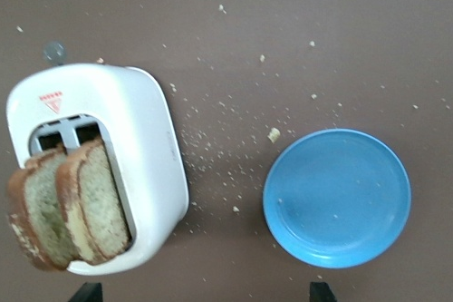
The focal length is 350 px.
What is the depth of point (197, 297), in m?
0.550
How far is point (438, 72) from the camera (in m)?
0.461
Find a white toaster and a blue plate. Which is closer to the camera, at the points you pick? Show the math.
White toaster: pixel (70, 103), depth ≈ 34.1 cm
Blue plate: pixel (338, 193), depth ≈ 49.5 cm
Depths: 34.1 < 49.5
Answer: white toaster
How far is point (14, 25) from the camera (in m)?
0.492
